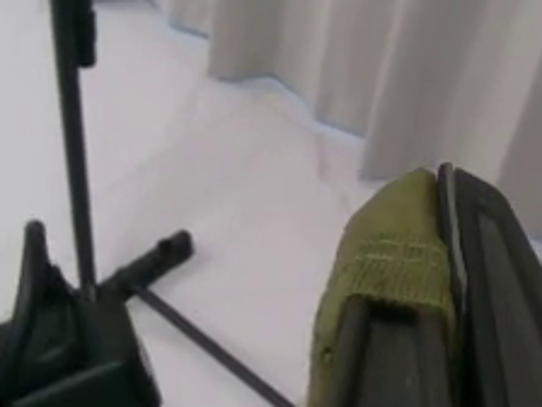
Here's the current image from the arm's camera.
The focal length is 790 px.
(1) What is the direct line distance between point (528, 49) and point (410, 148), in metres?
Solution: roughly 0.32 m
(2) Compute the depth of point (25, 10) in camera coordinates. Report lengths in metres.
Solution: Approximately 1.76 m.
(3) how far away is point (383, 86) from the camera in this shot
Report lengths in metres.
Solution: Its depth is about 1.38 m.
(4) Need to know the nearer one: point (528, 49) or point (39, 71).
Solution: Pretty sure it's point (528, 49).
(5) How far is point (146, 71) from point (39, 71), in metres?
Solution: Somewhere around 0.21 m.
